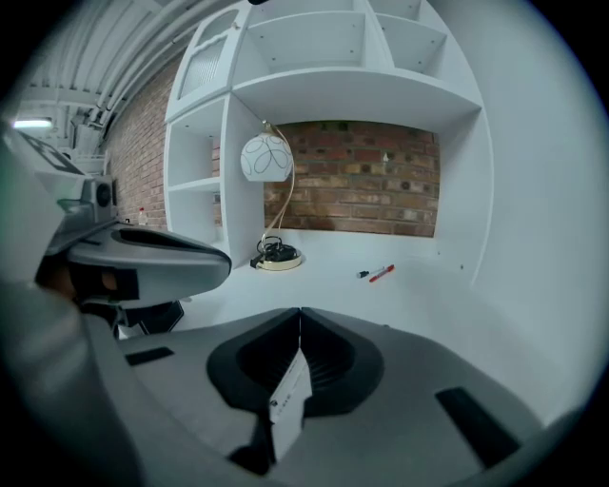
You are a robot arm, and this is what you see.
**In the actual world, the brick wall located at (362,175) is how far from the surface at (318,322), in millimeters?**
~582 mm.

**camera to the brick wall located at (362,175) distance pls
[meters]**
~0.524 m.

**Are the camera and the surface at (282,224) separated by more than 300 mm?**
Yes.

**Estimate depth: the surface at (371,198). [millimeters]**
~538 mm.

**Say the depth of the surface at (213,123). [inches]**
~14.9 in.

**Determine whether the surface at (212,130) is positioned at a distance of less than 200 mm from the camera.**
No.

